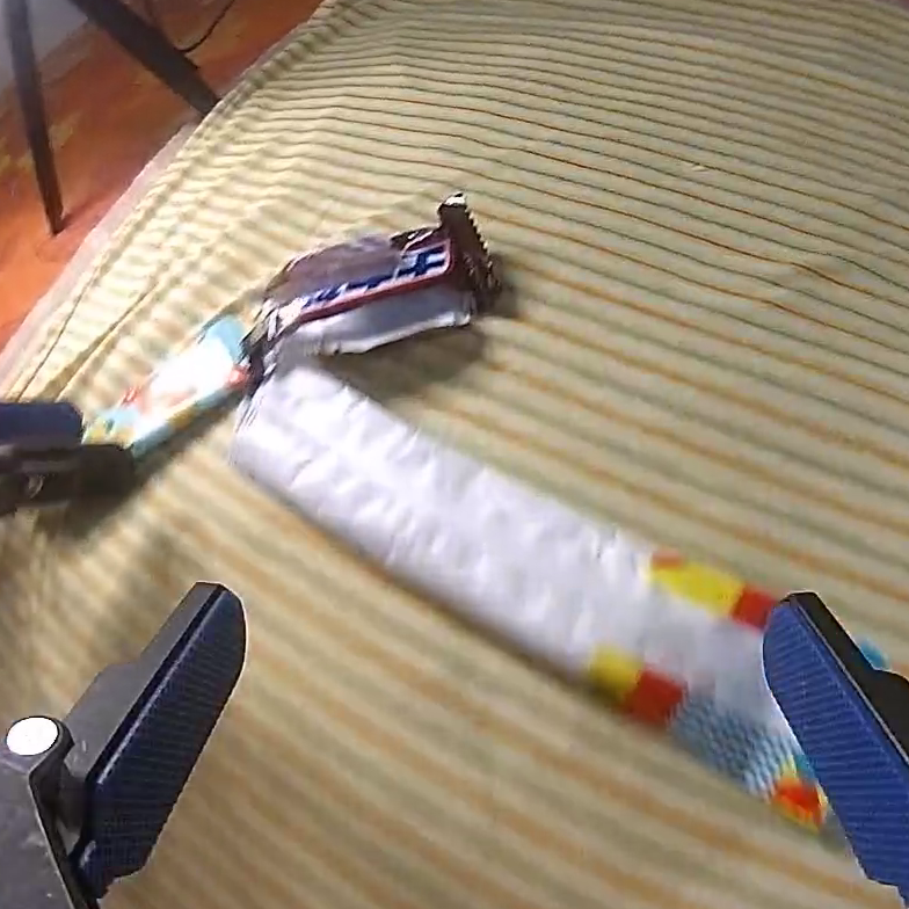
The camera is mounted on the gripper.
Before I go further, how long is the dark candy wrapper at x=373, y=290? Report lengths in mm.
approximately 83 millimeters
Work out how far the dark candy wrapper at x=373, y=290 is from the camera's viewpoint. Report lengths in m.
approximately 0.223 meters
